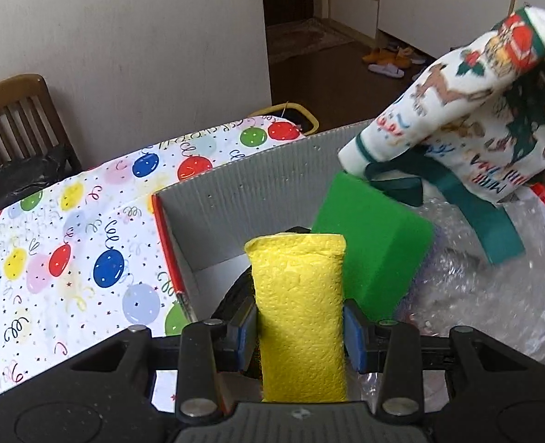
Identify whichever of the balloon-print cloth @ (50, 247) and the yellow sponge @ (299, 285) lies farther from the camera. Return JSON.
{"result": "balloon-print cloth"}
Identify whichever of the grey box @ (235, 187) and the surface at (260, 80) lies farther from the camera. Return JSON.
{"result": "surface at (260, 80)"}
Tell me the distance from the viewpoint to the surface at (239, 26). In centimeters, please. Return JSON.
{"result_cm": 101.7}
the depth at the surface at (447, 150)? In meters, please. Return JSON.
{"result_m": 0.167}
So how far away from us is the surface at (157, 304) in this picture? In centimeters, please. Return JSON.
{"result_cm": 30.0}
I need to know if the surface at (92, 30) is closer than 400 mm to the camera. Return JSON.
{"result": false}
